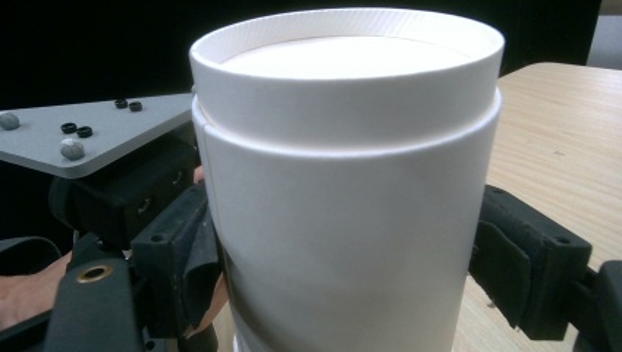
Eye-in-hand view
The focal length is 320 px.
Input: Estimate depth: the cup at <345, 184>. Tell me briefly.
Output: From the lens, the cup at <345, 184> is about 4.9 cm away.
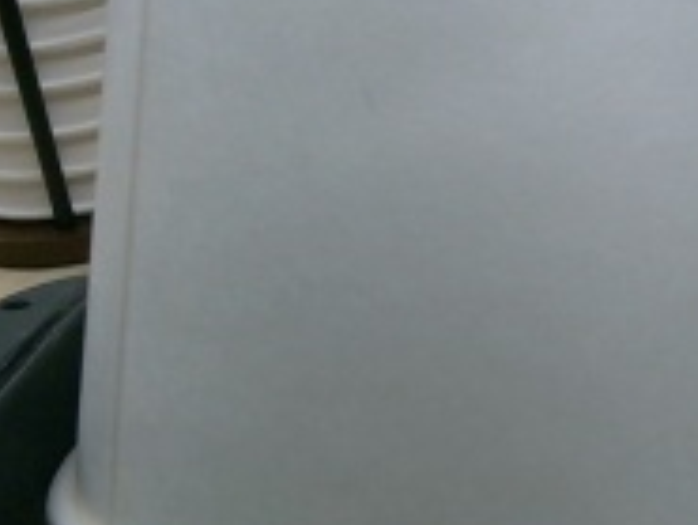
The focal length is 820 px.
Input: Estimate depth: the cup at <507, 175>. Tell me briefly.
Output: From the lens, the cup at <507, 175> is about 5.0 cm away.
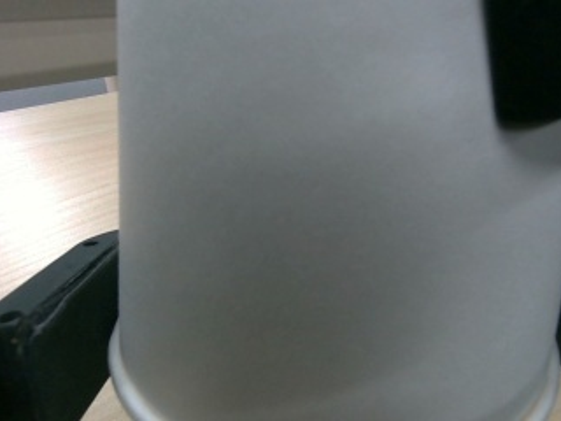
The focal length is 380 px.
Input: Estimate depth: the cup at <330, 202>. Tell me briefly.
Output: From the lens, the cup at <330, 202> is about 4.6 cm away.
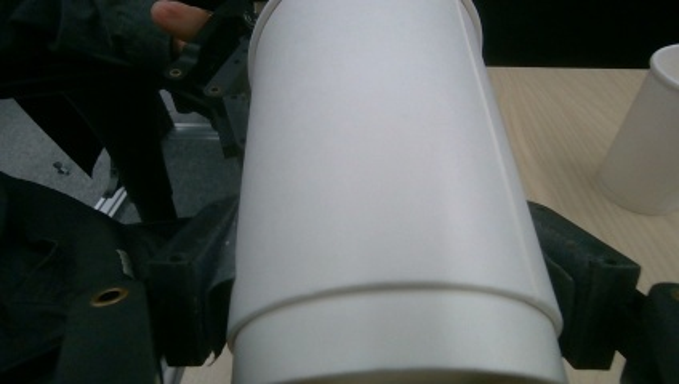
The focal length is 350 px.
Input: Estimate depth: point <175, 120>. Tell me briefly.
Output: From the lens, point <175, 120> is about 148.8 cm away.
